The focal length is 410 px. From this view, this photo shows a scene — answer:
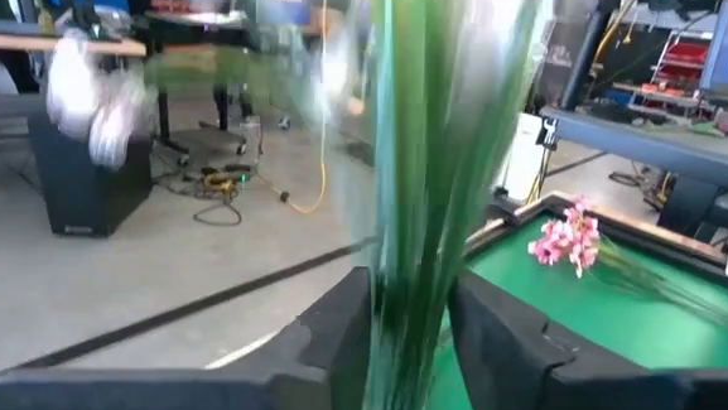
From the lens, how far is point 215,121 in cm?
364.3

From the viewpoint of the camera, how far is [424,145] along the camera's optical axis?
0.302 feet

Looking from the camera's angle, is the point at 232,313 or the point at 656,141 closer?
the point at 656,141

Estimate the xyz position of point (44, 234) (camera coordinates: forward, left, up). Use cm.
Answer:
(193.8, 150.0, -13.7)

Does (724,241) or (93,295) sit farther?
(93,295)

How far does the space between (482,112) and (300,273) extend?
188.6 cm

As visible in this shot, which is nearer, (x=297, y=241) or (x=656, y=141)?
(x=656, y=141)

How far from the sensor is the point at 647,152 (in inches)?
34.55

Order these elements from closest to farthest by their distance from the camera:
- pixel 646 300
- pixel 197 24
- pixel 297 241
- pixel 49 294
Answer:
pixel 646 300 < pixel 49 294 < pixel 297 241 < pixel 197 24

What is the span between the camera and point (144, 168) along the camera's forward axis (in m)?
2.339

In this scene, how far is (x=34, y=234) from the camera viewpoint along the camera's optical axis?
6.321 feet

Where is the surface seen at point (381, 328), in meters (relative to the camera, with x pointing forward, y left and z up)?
(0.106, -0.005, -0.032)

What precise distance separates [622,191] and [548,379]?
4074 mm

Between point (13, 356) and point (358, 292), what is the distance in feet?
5.638

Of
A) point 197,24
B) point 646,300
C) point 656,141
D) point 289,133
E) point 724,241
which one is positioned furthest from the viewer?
point 289,133

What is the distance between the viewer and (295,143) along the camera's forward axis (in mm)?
3664

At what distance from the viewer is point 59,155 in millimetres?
1790

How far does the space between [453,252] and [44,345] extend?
1727mm

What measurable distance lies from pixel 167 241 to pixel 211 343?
0.763 meters

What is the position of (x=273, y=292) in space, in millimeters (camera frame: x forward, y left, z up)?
(1766, 391, -376)

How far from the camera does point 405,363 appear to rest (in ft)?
0.352

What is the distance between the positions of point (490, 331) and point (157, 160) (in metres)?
3.119

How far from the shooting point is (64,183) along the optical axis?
1845 mm
